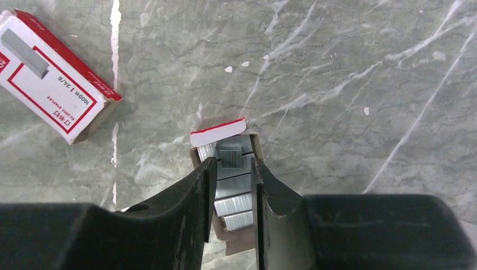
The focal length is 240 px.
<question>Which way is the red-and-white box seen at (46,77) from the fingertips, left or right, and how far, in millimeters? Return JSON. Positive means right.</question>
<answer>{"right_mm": -103}</answer>
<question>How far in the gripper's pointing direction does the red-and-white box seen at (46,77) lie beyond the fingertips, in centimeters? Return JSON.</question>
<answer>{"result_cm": 3}</answer>
